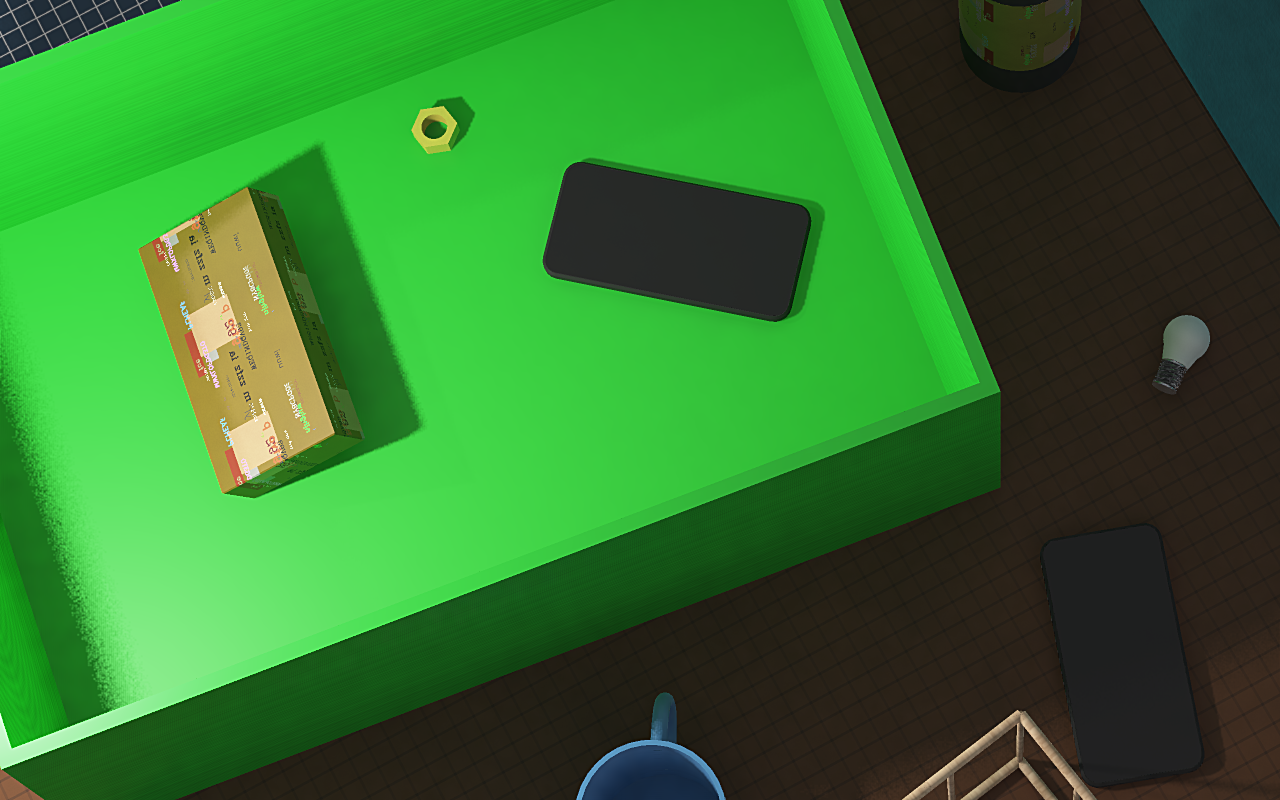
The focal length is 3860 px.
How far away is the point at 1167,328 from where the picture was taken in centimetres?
238.2

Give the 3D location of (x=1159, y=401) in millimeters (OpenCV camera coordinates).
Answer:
(322, 1, 2392)

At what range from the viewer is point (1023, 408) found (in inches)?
94.42

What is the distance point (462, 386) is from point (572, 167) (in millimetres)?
157

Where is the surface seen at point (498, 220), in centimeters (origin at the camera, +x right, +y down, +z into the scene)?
(-9.0, -11.4, 245.9)

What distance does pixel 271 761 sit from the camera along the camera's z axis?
2.376 m

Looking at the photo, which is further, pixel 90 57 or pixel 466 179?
pixel 466 179

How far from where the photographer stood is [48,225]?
248.5cm

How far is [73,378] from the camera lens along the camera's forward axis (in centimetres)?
245.6

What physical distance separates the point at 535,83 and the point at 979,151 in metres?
0.288

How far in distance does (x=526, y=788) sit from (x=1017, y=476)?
358 mm

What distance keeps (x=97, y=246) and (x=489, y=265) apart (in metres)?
0.254

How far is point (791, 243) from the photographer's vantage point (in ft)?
7.968

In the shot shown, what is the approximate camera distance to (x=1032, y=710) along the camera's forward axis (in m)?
2.347

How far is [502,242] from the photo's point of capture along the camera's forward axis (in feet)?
8.053

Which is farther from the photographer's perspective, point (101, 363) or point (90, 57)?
point (101, 363)

